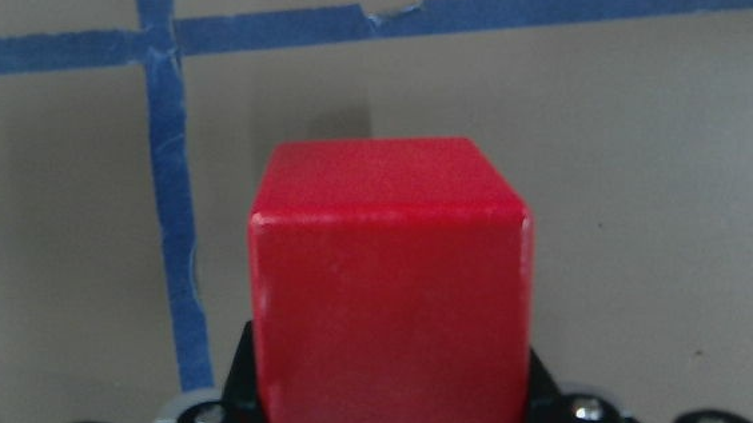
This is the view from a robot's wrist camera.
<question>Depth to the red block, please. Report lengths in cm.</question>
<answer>11.3 centimetres</answer>
